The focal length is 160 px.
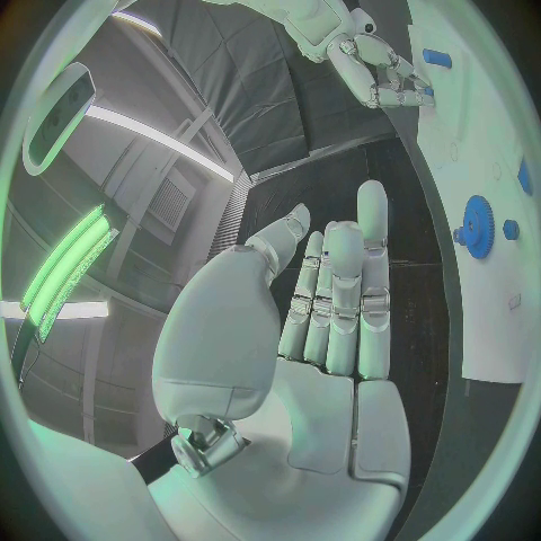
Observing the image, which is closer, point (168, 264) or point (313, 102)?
point (313, 102)

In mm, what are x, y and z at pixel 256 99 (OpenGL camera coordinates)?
(-99, 841, -711)

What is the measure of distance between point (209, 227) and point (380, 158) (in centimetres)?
165.7

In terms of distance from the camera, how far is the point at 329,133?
780 millimetres

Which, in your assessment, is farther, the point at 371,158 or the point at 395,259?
the point at 371,158

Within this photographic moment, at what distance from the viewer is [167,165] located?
126.1 cm

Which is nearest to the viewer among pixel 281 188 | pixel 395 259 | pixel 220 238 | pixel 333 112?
pixel 395 259

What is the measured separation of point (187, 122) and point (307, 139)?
2.140 metres

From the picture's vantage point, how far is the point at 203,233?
1.599m

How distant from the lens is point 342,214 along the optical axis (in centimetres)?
69.5

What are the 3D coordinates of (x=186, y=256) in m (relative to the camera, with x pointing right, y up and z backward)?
(-0.915, 0.123, -1.468)

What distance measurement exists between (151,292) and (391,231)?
1.868 meters

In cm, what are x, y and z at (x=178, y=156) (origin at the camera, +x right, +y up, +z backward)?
(-105.2, 102.9, -133.5)

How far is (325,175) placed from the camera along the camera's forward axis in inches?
32.13

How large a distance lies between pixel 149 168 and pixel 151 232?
1.818 feet

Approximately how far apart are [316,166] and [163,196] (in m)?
1.468

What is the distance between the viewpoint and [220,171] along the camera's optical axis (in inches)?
56.73

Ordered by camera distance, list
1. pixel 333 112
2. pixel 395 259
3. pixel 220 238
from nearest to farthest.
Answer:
pixel 395 259, pixel 333 112, pixel 220 238

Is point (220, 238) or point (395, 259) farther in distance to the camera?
point (220, 238)

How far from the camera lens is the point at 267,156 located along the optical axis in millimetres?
972

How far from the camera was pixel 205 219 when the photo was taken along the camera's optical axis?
63.86 inches

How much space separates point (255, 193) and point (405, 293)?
113.3 centimetres

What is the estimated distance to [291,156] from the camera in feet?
3.058
